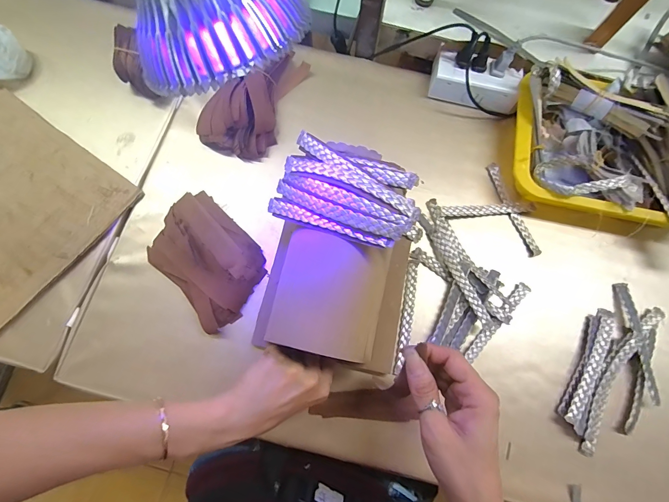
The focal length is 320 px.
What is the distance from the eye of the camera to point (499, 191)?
1.391 feet

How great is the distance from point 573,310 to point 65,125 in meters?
0.710

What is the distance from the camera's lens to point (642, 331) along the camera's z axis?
370 mm

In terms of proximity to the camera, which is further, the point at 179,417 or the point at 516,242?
the point at 516,242

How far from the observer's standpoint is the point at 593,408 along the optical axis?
0.348 meters

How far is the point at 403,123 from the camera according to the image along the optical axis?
460mm

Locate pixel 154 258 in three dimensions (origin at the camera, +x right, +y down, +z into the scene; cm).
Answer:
(-21.6, 0.9, 38.0)

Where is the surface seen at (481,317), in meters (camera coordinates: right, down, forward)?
(0.168, 0.076, 0.362)

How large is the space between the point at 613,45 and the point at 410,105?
0.299m

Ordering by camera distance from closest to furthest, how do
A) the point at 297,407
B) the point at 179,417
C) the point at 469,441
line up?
the point at 469,441 < the point at 179,417 < the point at 297,407

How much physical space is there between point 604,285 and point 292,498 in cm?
44.5

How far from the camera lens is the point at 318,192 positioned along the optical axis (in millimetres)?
284

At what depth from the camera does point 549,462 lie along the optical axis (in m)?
0.340

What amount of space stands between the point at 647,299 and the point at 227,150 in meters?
0.568

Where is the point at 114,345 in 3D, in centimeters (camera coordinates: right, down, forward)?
(-25.3, 10.9, 36.5)

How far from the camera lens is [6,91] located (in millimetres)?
437

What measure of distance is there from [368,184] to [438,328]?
0.196 metres

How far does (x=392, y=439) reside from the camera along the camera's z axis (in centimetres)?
33.8

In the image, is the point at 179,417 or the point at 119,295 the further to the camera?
the point at 119,295

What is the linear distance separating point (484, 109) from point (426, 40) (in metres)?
0.139

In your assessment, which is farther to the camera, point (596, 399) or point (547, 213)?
point (547, 213)

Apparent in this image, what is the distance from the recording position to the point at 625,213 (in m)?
0.377

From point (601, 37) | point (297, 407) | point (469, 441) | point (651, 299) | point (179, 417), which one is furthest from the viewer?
point (601, 37)
